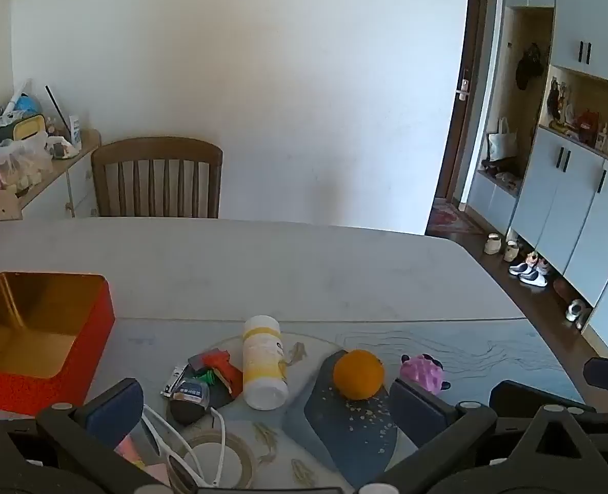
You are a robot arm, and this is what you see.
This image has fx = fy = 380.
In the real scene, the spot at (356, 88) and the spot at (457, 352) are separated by 1061 mm, point to point.
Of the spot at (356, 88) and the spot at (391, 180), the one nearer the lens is the spot at (356, 88).
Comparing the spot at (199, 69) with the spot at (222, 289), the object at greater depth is the spot at (199, 69).
